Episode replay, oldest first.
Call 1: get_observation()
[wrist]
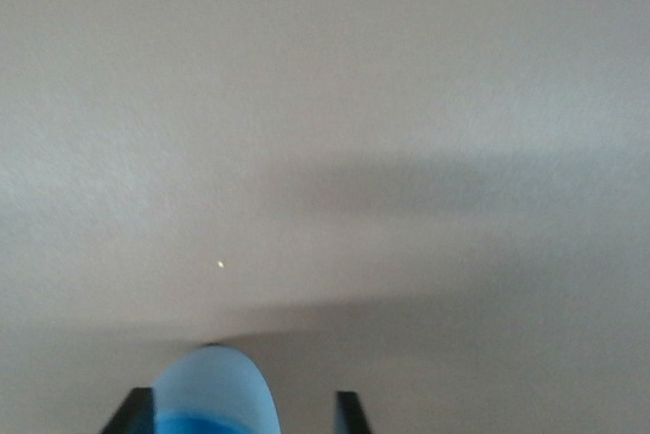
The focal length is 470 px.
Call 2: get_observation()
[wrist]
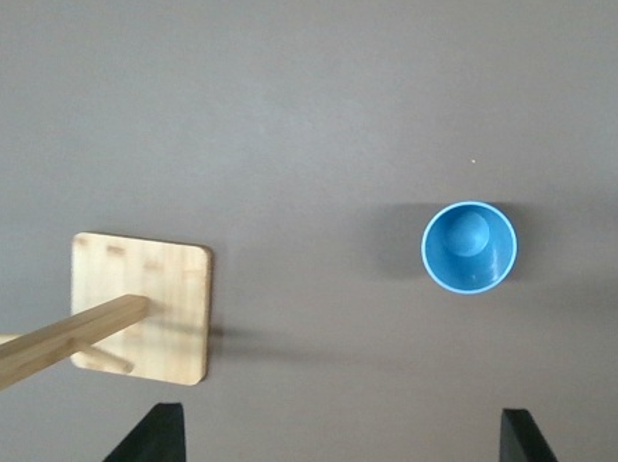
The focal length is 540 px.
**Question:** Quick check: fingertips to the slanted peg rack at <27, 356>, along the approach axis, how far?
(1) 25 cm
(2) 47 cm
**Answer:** 1

